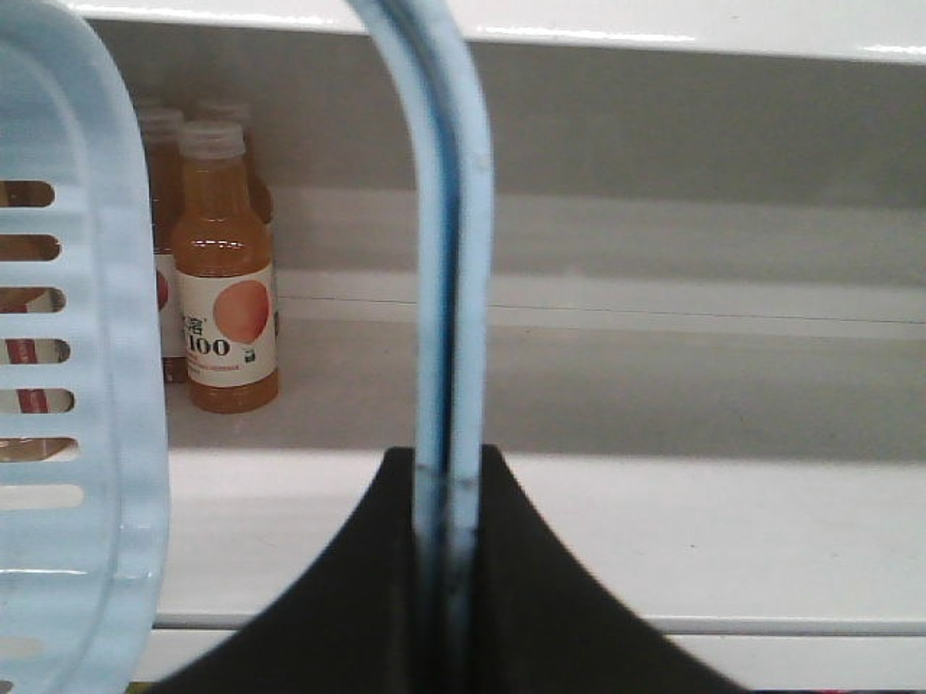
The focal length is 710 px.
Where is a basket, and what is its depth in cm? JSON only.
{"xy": [87, 376], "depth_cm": 24.8}
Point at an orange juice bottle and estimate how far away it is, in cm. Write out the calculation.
Location: (224, 276)
Edges: (213, 122), (233, 412)
Size in the image = √((233 − 213)² + (412 − 122)²) = 291 px
Physical size ≈ 20.6 cm
Depth = focal length × physical size ÷ size in the image = 710 × 20.6 ÷ 291 = 50.3 cm
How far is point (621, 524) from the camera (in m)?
0.432
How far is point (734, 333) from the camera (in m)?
0.671
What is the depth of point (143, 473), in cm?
25.3
